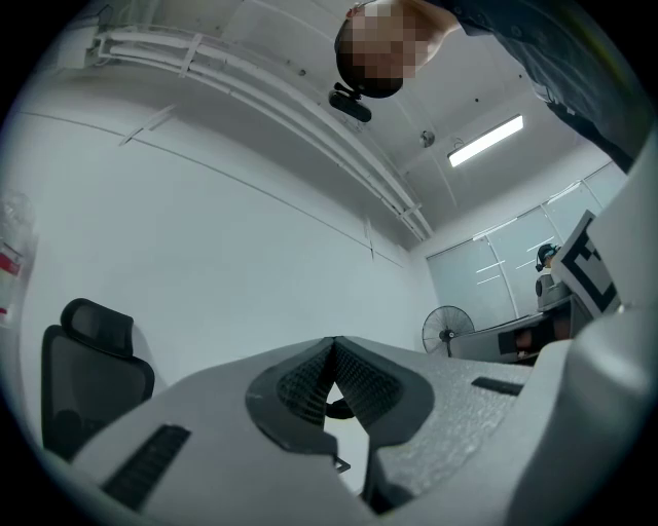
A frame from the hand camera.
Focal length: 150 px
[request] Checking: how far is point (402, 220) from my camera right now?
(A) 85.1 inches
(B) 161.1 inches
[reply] A
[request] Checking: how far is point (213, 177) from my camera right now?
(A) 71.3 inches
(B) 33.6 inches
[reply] B
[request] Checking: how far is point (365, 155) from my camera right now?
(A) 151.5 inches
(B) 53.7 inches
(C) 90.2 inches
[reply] B
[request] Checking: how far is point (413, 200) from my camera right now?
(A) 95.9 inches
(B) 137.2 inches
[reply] A
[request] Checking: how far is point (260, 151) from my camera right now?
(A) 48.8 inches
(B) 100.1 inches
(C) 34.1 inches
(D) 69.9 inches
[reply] A
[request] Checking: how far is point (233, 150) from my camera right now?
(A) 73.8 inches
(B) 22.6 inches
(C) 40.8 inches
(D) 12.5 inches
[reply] C
